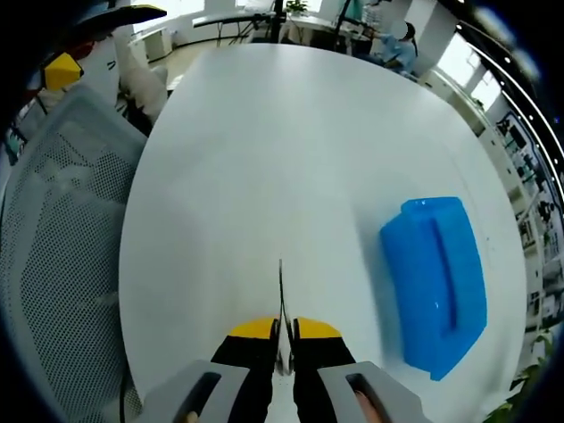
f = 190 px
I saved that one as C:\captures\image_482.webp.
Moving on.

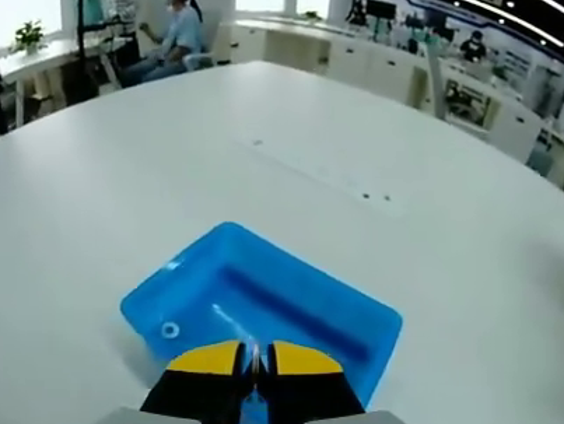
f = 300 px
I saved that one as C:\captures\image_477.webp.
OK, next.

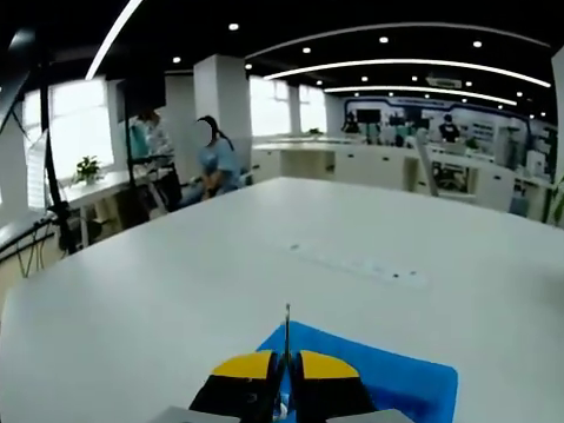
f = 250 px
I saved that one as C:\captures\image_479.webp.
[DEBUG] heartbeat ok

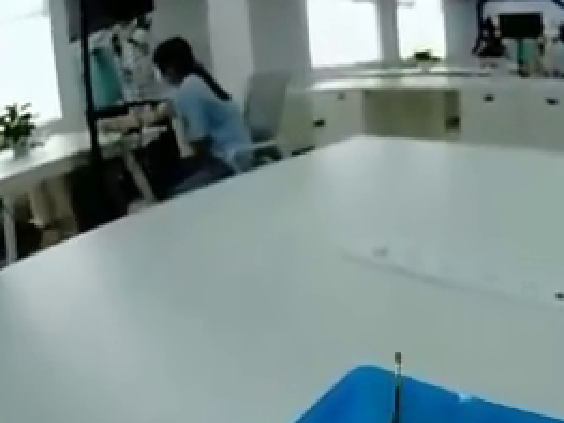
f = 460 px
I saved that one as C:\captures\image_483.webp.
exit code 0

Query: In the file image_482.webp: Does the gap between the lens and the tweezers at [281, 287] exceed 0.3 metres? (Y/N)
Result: N
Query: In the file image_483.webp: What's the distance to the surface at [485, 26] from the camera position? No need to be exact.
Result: 4.89 metres
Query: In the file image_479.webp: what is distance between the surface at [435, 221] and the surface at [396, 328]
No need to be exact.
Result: 0.40 metres
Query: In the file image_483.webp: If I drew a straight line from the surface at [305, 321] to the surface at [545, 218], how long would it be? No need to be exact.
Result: 0.34 metres
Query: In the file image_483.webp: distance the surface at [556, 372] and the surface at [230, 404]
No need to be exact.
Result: 0.23 metres
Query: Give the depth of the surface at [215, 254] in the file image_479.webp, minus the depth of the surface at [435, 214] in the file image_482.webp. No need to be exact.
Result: 0.29 metres
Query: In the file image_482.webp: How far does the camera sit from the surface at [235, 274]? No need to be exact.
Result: 0.14 metres
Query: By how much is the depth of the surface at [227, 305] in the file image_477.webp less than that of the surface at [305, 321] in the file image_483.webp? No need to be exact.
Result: 0.14 metres
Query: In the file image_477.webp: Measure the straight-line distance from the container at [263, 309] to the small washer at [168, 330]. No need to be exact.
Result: 0.08 metres
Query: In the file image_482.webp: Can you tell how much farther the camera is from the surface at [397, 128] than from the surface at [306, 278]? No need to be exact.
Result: 0.12 metres
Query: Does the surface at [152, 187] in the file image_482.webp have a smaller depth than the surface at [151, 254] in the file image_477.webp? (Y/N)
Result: Y
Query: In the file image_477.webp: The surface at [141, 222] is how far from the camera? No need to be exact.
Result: 0.31 metres
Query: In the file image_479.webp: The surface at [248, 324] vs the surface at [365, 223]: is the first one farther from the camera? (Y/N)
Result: N
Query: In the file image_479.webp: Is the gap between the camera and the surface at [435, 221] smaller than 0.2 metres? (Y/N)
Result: N
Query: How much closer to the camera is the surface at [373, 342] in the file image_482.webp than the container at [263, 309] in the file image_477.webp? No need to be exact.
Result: 0.12 metres
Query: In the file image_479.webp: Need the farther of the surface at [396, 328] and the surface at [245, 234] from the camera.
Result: The surface at [245, 234]
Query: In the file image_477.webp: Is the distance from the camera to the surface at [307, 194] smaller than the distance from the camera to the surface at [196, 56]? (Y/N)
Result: Y
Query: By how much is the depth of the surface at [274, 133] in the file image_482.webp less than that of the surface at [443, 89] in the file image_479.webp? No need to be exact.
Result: 3.86 metres
